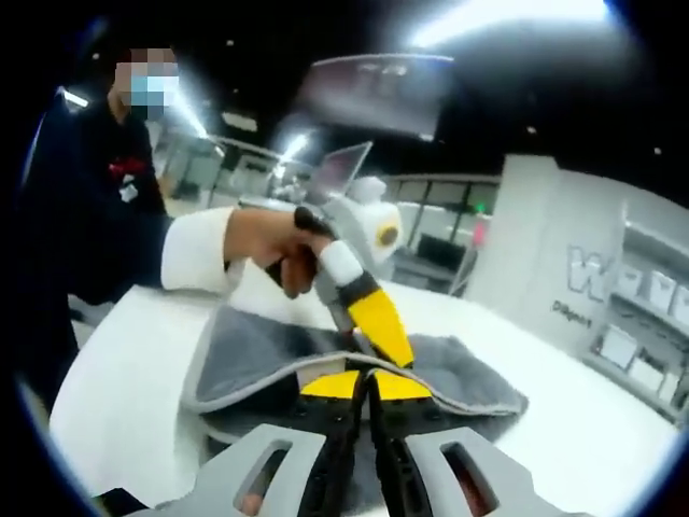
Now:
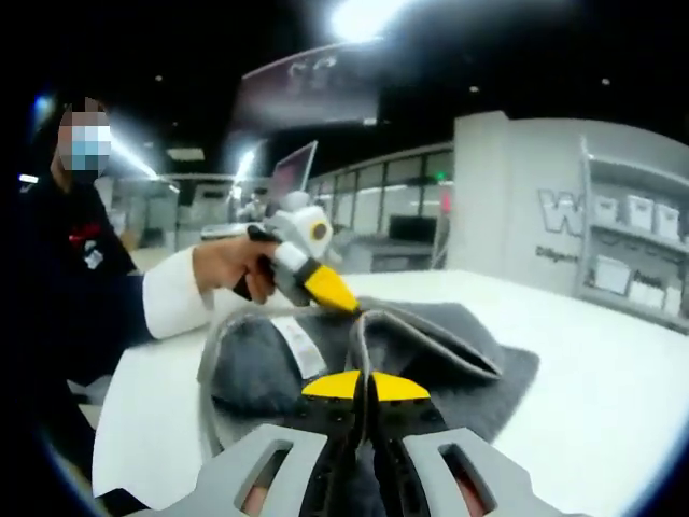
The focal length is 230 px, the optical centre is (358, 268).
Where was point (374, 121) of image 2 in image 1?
[430, 137]
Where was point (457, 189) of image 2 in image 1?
[492, 224]
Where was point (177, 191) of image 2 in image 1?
[222, 154]
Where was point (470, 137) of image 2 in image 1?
[518, 176]
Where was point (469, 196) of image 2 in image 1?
[503, 235]
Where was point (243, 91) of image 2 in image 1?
[310, 77]
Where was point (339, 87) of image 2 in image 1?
[404, 97]
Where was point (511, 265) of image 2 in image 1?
[526, 313]
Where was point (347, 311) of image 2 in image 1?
moved
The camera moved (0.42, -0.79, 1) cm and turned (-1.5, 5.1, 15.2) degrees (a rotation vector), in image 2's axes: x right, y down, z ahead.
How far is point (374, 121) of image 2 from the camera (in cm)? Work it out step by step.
Same point in image 1: (430, 137)
Lens distortion: too large to triangulate
Estimated depth ~ 48.9 cm
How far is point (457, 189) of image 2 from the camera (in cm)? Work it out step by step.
Same point in image 1: (492, 224)
Lens distortion: too large to triangulate
Estimated depth ~ 252.5 cm
